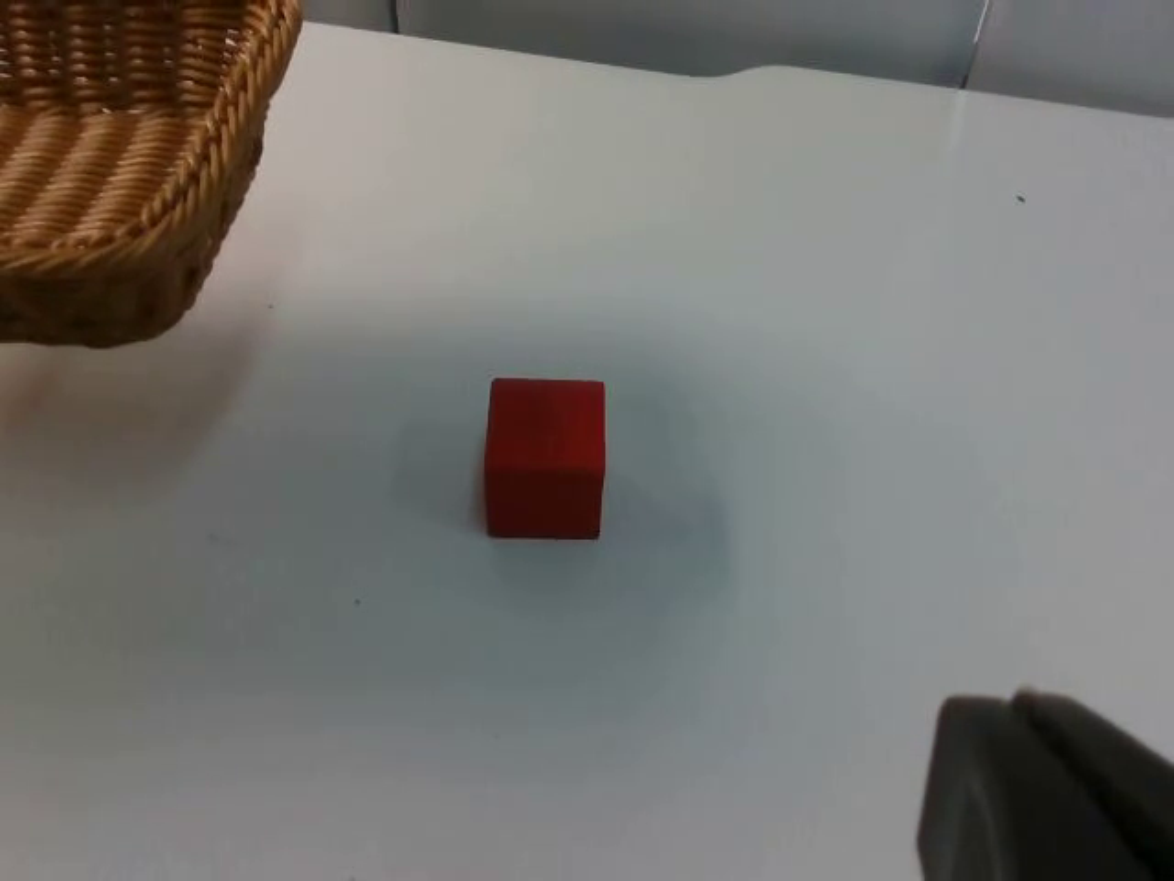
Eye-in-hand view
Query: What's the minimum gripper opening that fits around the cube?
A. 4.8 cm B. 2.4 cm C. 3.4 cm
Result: A. 4.8 cm
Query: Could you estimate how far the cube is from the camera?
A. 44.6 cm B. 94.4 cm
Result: A. 44.6 cm
